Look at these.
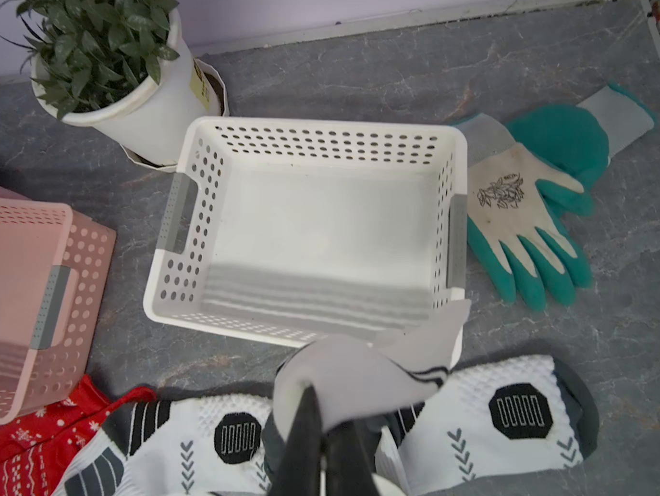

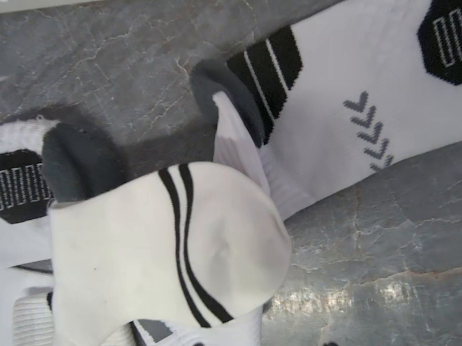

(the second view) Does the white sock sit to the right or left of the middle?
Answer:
left
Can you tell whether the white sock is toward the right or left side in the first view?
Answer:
right
